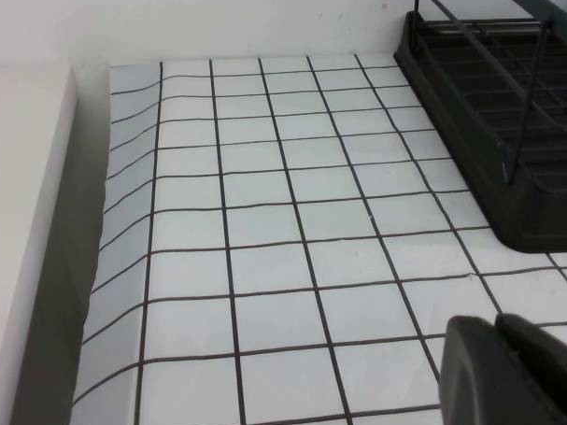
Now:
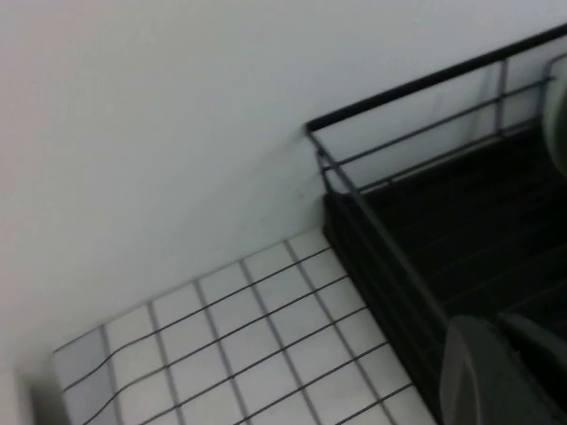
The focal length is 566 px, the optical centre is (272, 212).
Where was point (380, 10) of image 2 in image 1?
out of view
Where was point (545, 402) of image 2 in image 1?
on the gripper
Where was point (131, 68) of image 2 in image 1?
out of view
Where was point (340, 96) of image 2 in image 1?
out of view
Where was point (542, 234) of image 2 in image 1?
out of view
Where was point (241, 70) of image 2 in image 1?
out of view
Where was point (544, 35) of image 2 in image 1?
out of view
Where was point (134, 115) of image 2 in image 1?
out of view
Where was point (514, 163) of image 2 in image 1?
out of view
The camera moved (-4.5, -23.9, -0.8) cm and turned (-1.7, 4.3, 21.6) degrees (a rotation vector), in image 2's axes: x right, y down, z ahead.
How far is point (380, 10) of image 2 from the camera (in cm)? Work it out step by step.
In image 1: out of view, so can't triangulate
Estimated depth ≈ 49.1 cm
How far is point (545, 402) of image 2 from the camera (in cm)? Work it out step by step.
In image 1: it moves with the camera, so can't triangulate
Estimated depth ≈ 8.2 cm
